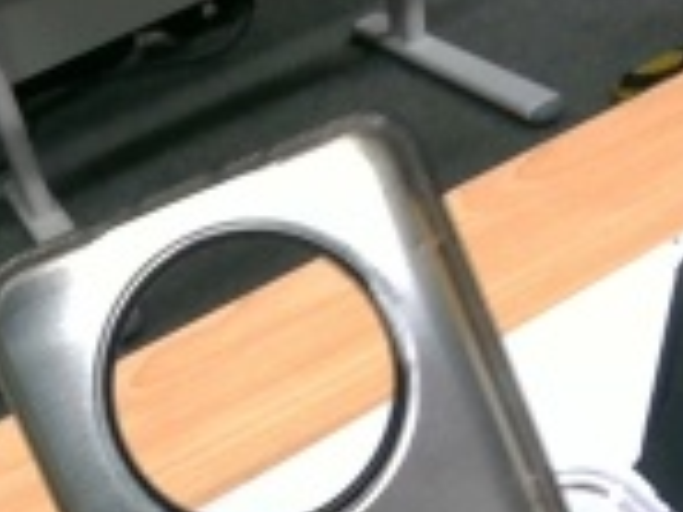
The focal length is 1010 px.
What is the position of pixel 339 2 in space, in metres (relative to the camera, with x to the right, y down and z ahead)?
(-0.014, -0.529, 2.188)

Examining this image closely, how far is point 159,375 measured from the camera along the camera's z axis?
0.36m

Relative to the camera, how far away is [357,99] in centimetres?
184.5

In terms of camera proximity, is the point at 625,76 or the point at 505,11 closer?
the point at 625,76

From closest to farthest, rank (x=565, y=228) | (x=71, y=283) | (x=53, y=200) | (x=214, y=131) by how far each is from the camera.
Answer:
(x=71, y=283) < (x=565, y=228) < (x=53, y=200) < (x=214, y=131)

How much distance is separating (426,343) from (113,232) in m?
0.06

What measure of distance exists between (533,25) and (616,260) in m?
1.62

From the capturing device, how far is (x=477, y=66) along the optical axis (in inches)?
70.49

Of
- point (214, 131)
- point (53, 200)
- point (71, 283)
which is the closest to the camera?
point (71, 283)

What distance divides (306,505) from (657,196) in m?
0.20

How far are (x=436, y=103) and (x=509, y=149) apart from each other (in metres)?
0.21

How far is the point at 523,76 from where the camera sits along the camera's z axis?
178.9 cm

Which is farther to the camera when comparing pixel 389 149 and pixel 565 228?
pixel 565 228

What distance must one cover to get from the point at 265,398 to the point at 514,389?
17.7cm

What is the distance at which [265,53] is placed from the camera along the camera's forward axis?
6.717 ft

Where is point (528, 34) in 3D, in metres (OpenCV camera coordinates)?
(0.326, -0.393, 1.910)

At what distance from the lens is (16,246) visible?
1681 mm

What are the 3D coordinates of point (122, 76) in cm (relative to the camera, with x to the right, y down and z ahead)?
(-45.4, -36.8, 206.3)

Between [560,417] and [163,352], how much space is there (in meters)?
0.15

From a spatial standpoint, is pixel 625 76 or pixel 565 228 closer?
pixel 565 228

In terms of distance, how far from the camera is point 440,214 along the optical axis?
0.577 ft

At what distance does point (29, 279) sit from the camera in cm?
15.5

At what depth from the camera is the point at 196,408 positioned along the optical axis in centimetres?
34.5
